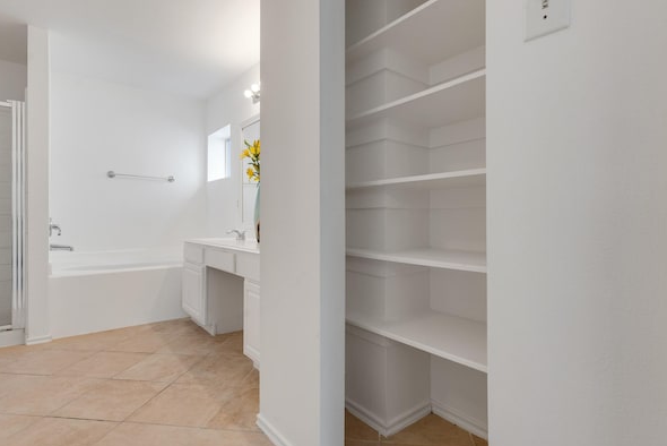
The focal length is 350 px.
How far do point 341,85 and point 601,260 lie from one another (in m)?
0.99

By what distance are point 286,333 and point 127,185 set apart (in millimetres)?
3299

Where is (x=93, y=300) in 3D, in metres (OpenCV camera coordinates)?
(-1.96, 0.63, 2.91)

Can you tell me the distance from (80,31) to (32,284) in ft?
6.43

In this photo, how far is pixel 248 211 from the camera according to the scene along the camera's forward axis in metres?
3.47

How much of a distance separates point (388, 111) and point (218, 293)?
205 centimetres

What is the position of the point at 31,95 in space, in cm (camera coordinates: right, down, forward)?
(-225, -95, 267)

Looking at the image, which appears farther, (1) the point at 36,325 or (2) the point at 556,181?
(1) the point at 36,325

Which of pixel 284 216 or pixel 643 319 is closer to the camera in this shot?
pixel 643 319

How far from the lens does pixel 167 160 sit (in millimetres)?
4082

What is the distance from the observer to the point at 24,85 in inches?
130

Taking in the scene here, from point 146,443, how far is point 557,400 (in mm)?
1547

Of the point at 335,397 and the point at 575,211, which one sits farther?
the point at 335,397

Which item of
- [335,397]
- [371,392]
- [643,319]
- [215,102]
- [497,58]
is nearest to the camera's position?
[643,319]

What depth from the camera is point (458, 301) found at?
155 cm

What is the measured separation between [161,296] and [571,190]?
10.8 ft

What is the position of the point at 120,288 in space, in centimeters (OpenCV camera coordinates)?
(-180, 55, 300)

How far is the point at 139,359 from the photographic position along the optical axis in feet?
7.73

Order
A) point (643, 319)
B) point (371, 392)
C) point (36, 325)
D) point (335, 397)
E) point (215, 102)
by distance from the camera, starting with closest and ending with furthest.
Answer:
point (643, 319), point (335, 397), point (371, 392), point (36, 325), point (215, 102)

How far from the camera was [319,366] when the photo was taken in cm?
123

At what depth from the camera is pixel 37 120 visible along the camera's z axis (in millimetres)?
2692

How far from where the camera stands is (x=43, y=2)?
2406 millimetres

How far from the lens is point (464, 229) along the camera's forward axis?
4.96 ft
